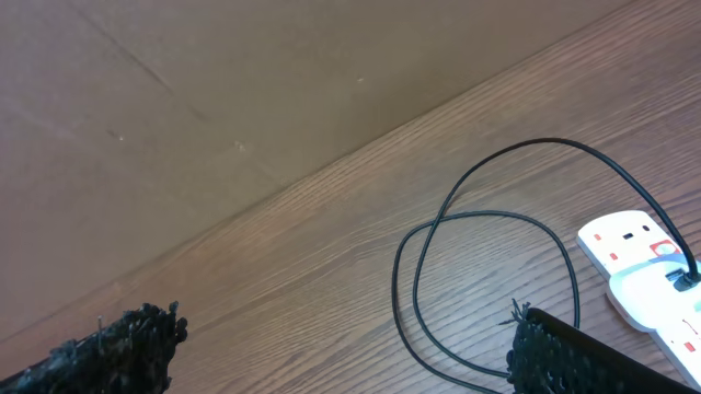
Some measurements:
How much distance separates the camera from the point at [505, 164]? about 44.9 cm
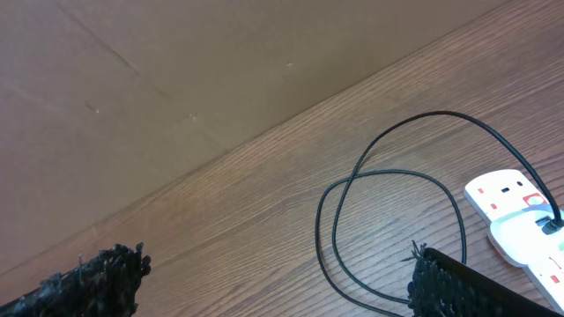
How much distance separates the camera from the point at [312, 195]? about 47.1 cm
